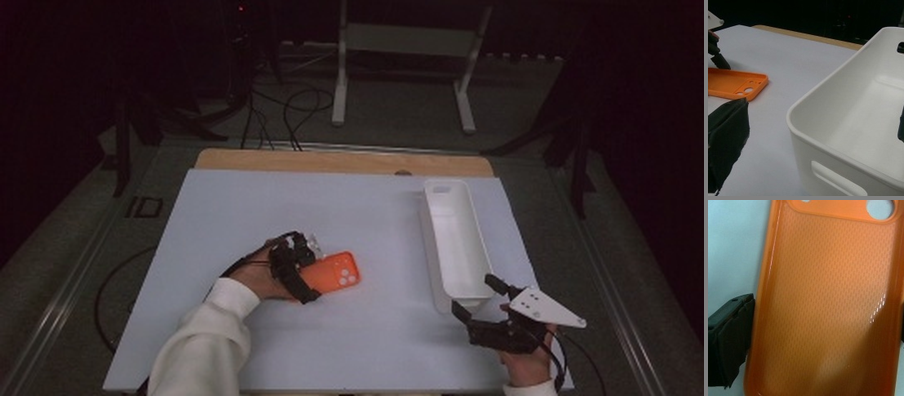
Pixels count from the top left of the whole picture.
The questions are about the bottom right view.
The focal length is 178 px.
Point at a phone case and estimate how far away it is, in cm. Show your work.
Position in the image: (829, 301)
Opposite edges: (758, 288), (903, 307)
Size in the image = √((903 − 758)² + (307 − 288)²) = 146 px
Physical size ≈ 7.1 cm
Depth = focal length × physical size / size in the image = 178 × 7.1 / 146 = 8.7 cm
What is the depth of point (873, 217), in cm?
9.2
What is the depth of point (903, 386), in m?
0.10
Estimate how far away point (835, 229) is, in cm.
9.1
